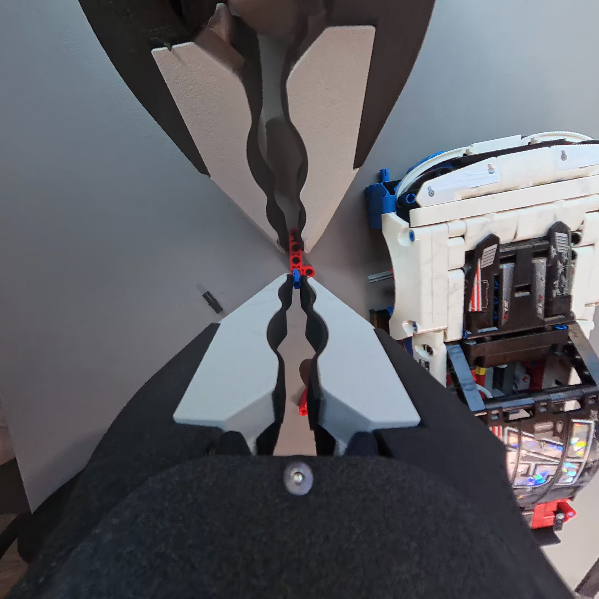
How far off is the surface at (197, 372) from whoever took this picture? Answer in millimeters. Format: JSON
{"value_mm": 76}
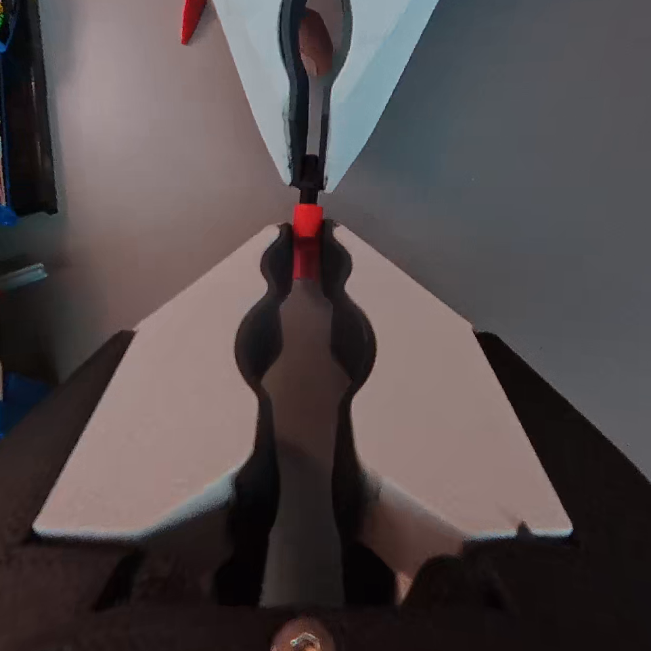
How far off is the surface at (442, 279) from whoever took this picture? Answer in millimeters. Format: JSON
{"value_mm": 159}
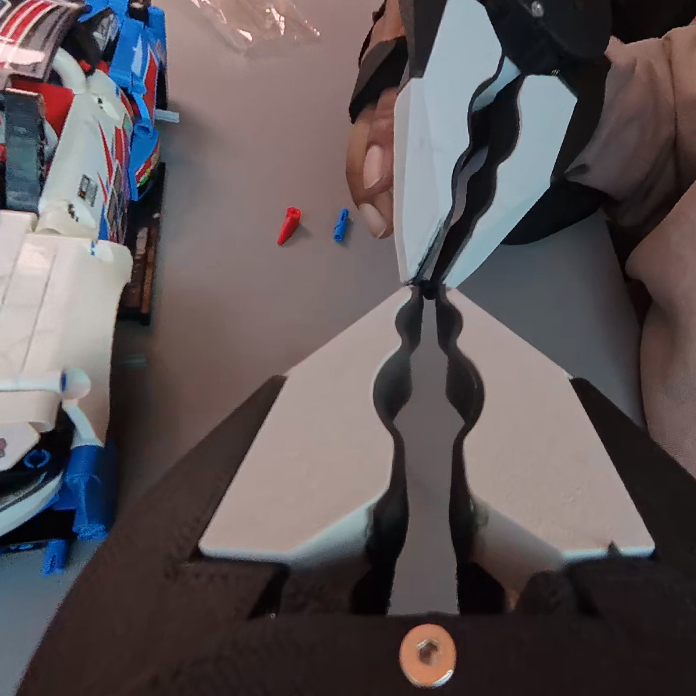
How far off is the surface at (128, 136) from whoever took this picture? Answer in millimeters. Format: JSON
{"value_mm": 220}
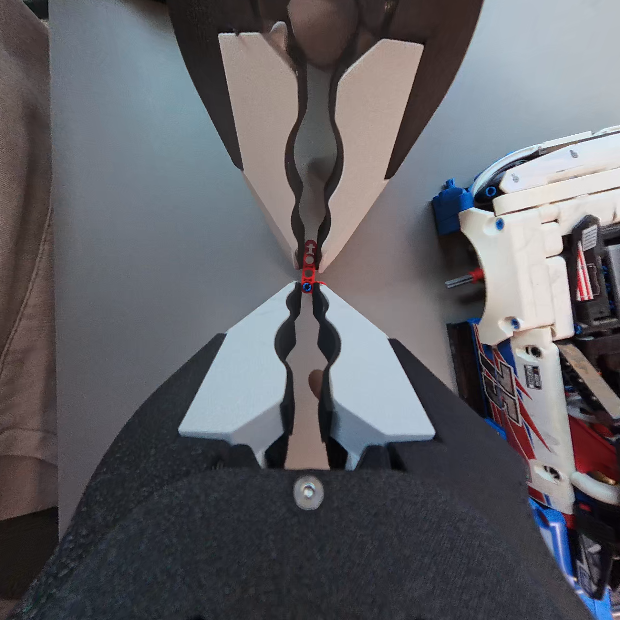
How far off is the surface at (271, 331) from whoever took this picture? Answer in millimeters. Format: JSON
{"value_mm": 97}
